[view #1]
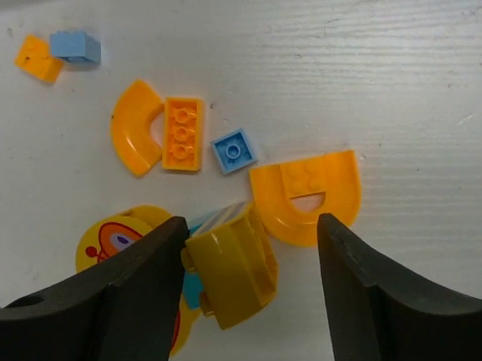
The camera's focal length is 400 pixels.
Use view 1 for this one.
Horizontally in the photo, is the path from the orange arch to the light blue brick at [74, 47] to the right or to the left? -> left
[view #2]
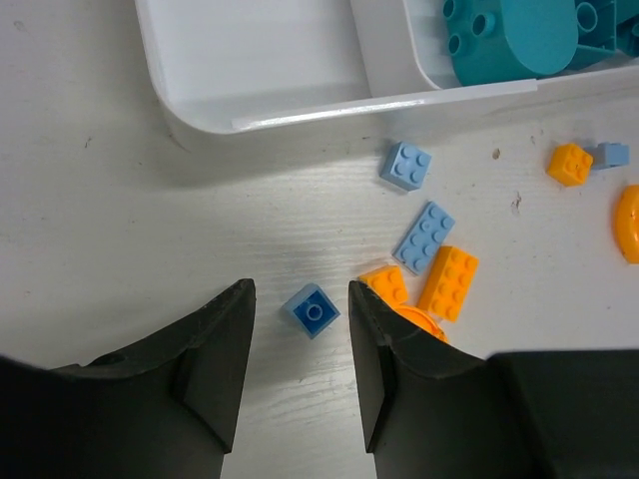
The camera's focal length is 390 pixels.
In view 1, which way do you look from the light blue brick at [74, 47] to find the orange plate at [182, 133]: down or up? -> down
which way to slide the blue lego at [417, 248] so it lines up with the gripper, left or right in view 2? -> left
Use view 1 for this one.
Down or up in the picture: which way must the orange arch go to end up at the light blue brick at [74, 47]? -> up
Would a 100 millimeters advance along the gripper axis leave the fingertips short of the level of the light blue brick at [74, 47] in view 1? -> no
